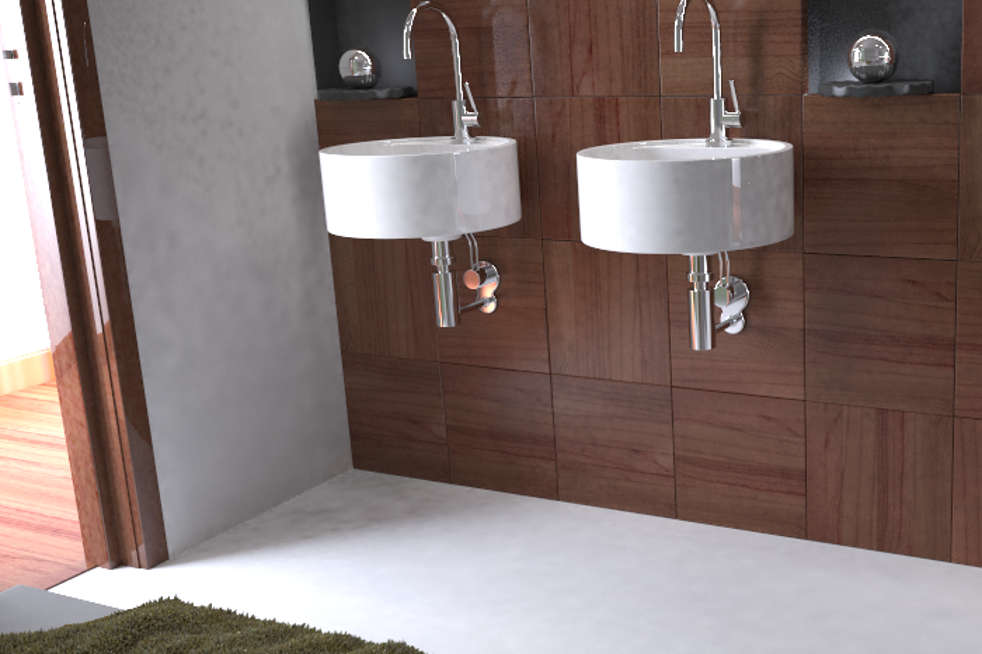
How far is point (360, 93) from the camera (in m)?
2.941
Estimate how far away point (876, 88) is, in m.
2.395
